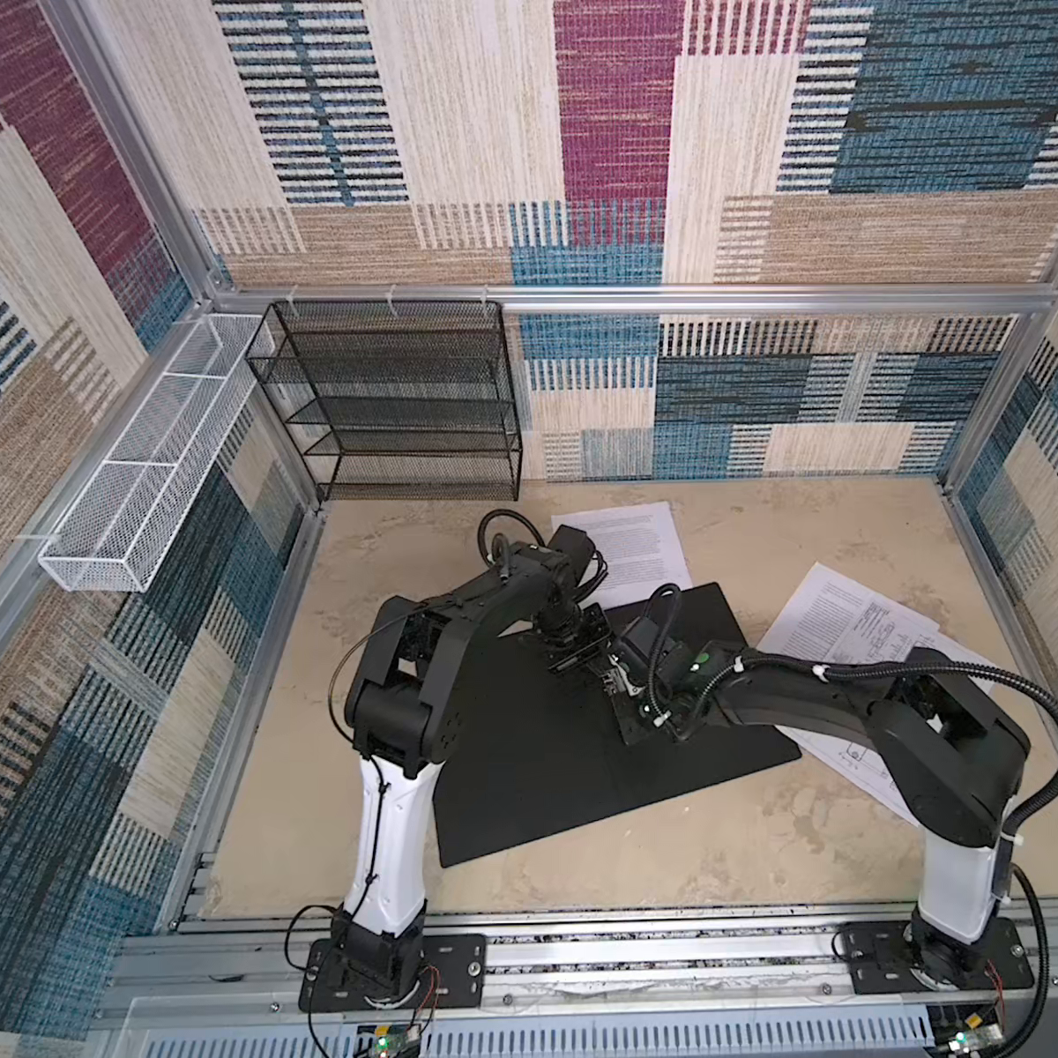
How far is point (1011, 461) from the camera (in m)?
1.101
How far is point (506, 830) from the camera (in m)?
0.851
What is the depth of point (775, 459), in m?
1.250
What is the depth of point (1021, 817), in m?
0.522
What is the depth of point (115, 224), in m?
0.791
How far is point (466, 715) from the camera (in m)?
0.610
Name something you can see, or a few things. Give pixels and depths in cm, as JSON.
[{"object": "black wire mesh shelf", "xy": [381, 400], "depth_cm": 112.6}, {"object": "white wire mesh basket", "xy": [123, 529], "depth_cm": 72.0}]
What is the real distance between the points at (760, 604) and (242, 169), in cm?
92.5
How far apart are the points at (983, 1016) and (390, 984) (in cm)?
62.5
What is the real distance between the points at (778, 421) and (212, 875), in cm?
107.3
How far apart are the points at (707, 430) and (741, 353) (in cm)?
16.4
